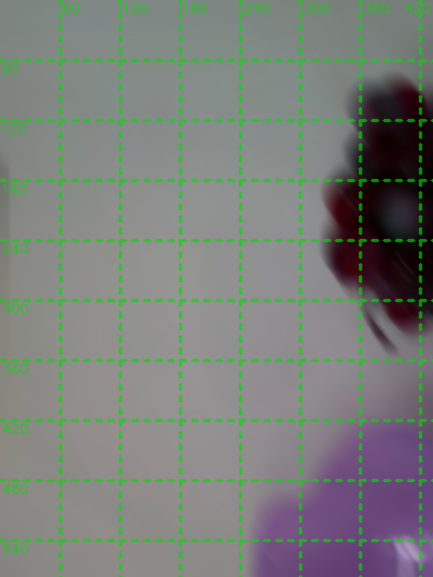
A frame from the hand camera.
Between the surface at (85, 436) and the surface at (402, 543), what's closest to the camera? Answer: The surface at (402, 543)
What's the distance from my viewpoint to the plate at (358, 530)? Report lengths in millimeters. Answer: 265 millimeters
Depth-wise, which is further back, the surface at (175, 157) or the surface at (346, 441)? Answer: The surface at (175, 157)
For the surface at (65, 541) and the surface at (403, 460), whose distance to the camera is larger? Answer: The surface at (65, 541)
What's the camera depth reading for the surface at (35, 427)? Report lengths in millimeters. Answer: 492 millimeters
